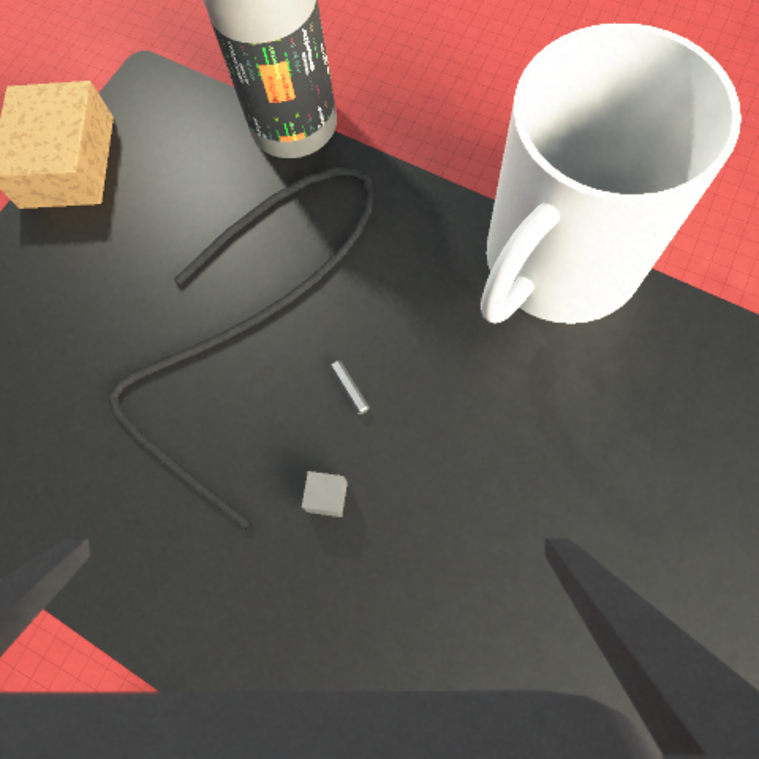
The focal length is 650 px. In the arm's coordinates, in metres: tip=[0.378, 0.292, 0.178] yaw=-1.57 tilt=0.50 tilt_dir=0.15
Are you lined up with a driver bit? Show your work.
Driver bit: pixel (348, 388)
Spot straight below the gripper: (371, 576)
Error right in the picture ~ -0.011 m
Error up in the picture ~ 0.093 m
Picture right, in the arm's axes = (cos(yaw), sin(yaw)) = (cos(-1.57), sin(-1.57)) = (0.001, -1.000)
Picture up, in the arm's axes = (-sin(yaw), cos(yaw)) = (1.000, 0.001)
Move = error right * picture right + error up * picture up = -0.011 * (0.001, -1.000) + 0.093 * (1.000, 0.001) = (0.093, 0.011) m
Target = tip + move = (0.378, 0.292) + (0.093, 0.011) = (0.471, 0.303) m
Length of the move = sqrt(0.093**2 + 0.011**2) = 0.094 m
Lined up (within 0.02 m)? 0.094 >= 0.02, so no
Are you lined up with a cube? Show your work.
Cube: pixel (324, 494)
Spot straight below the gripper: (371, 576)
Error right in the picture ~ -0.021 m
Error up in the picture ~ 0.037 m
Picture right, in the arm's axes = (cos(yaw), sin(yaw)) = (cos(-1.57), sin(-1.57)) = (0.001, -1.000)
Picture up, in the arm's axes = (-sin(yaw), cos(yaw)) = (1.000, 0.001)
Move = error right * picture right + error up * picture up = -0.021 * (0.001, -1.000) + 0.037 * (1.000, 0.001) = (0.037, 0.021) m
Target = tip + move = (0.378, 0.292) + (0.037, 0.021) = (0.415, 0.313) m
Length of the move = sqrt(0.037**2 + 0.021**2) = 0.043 m
Lined up (within 0.02 m)? 0.043 >= 0.02, so no
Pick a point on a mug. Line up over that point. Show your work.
Mug: pixel (611, 141)
Spot straight below the gripper: (371, 576)
Error right in the picture ~ 0.124 m
Error up in the picture ~ 0.206 m
Picture right, in the arm's axes = (cos(yaw), sin(yaw)) = (cos(-1.57), sin(-1.57)) = (0.001, -1.000)
Picture up, in the arm's axes = (-sin(yaw), cos(yaw)) = (1.000, 0.001)
Move = error right * picture right + error up * picture up = 0.124 * (0.001, -1.000) + 0.206 * (1.000, 0.001) = (0.206, -0.124) m
Target = tip + move = (0.378, 0.292) + (0.206, -0.124) = (0.584, 0.168) m
Length of the move = sqrt(0.206**2 + (-0.124)**2) = 0.240 m
Already lined up (within 0.02 m)? 0.240 >= 0.02, so no
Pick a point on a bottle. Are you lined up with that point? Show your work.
Bottle: pixel (277, 71)
Spot straight below the gripper: (371, 576)
Error right in the picture ~ -0.042 m
Error up in the picture ~ 0.241 m
Picture right, in the arm's axes = (cos(yaw), sin(yaw)) = (cos(-1.57), sin(-1.57)) = (0.001, -1.000)
Picture up, in the arm's axes = (-sin(yaw), cos(yaw)) = (1.000, 0.001)
Move = error right * picture right + error up * picture up = -0.042 * (0.001, -1.000) + 0.241 * (1.000, 0.001) = (0.241, 0.042) m
Target = tip + move = (0.378, 0.292) + (0.241, 0.042) = (0.619, 0.334) m
Length of the move = sqrt(0.241**2 + 0.042**2) = 0.245 m
Lined up (within 0.02 m)? 0.245 >= 0.02, so no
